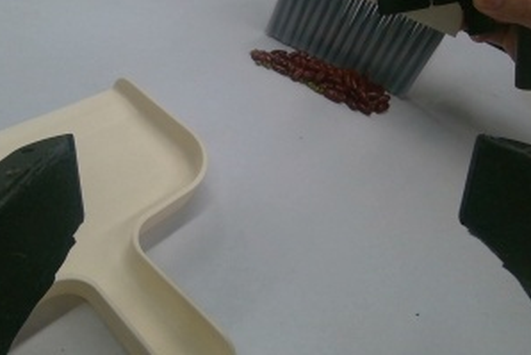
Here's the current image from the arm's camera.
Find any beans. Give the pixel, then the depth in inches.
(325, 81), 13.5 in

